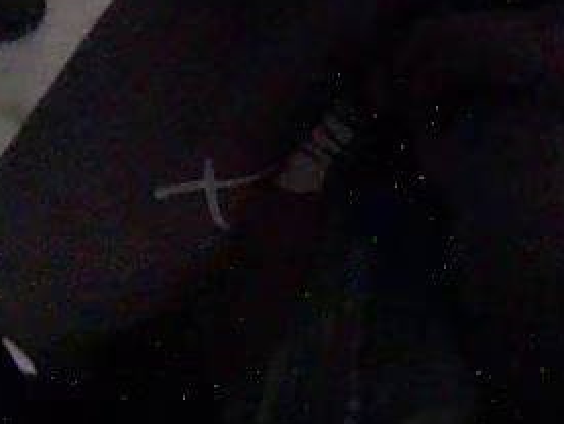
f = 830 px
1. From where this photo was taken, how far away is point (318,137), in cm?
8.2 cm.
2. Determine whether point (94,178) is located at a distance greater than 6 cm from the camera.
Yes.
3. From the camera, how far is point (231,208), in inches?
3.6 in.
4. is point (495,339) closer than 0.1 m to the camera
Yes.
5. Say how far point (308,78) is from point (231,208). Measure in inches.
0.8 in.
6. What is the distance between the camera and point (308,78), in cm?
7.8 cm.
